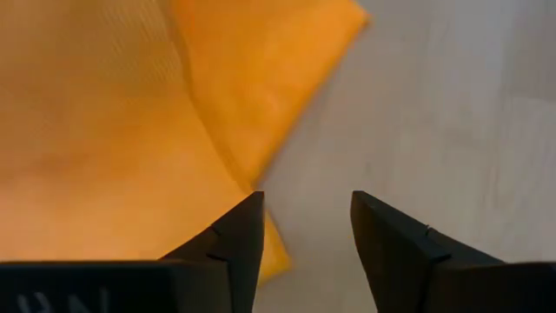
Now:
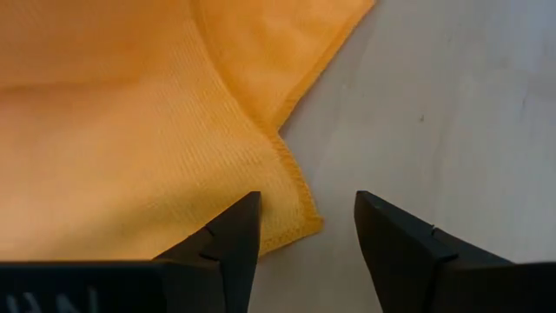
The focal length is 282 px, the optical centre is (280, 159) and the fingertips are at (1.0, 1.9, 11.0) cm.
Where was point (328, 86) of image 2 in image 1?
[297, 141]
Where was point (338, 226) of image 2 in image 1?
[304, 262]
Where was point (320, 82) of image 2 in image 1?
[290, 137]
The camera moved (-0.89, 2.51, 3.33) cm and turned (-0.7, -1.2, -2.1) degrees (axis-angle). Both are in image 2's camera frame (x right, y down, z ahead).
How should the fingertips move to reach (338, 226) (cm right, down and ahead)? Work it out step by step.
Match in image 1: (304, 262)
Lens distortion: small
Without the rotation = (304, 262) rotated by (0.7, 1.2, 2.1) degrees = (306, 259)
Parallax in y = 259 − 226 = 33 px
Pixels from centre = 259 − 159 = 100 px
Depth = (focal length × move down − pixels from centre × move ahead) ÷ parallax = (282 × 2.51 − 100 × 3.33) ÷ 33 = (707.82 − 333) ÷ 33 = 374.82 ÷ 33 = 11.4 cm
Right of the camera = (x − centre x) × depth ÷ focal length = (338 − 280) × 11.4 ÷ 282 = 2.3 cm
Down from the camera = (y − centre y) × depth ÷ focal length = (226 − 159) × 11.4 ÷ 282 = 2.7 cm
From the fingertips = (right, down, depth) − fingertips = (2.3, 2.7, 11.4) − (1.0, 1.9, 11.0) = (1.3, 0.8, 0.4) cm
Between the fingers? yes
